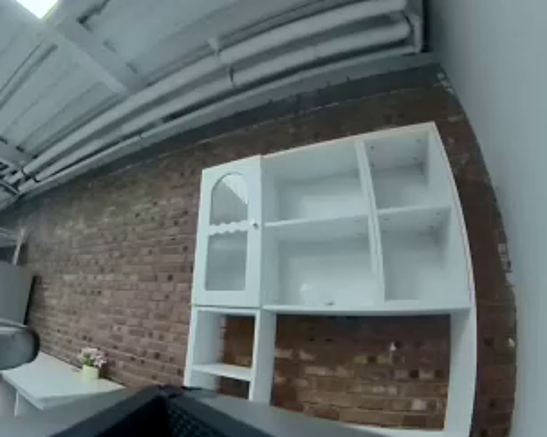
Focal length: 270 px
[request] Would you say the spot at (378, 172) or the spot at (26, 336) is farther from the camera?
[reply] The spot at (378, 172)
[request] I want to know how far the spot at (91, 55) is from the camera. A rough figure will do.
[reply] 140 cm
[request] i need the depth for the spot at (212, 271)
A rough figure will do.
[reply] 111 cm
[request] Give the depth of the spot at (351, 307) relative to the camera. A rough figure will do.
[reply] 93 cm
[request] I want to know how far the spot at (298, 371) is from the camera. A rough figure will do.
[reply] 116 cm
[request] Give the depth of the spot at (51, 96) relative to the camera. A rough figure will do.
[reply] 176 cm
